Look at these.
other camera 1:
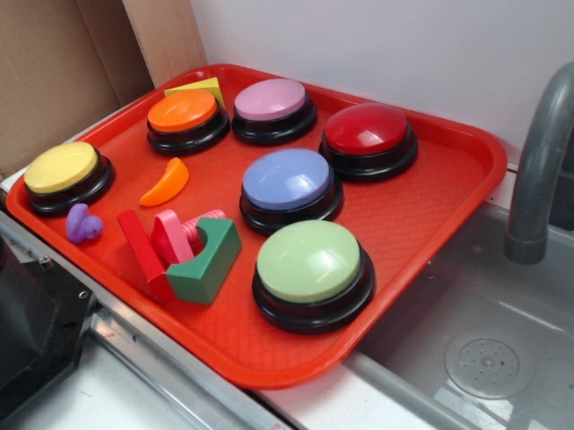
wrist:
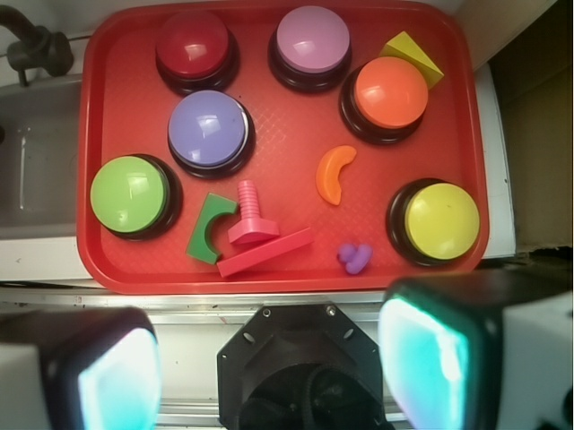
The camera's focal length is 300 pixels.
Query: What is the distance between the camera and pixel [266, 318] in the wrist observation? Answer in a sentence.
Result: The camera depth at pixel [266, 318] in the wrist observation is 0.274 meters.
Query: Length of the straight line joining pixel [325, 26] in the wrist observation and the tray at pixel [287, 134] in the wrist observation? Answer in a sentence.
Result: From pixel [325, 26] in the wrist observation to the tray at pixel [287, 134] in the wrist observation it is 0.112 meters.
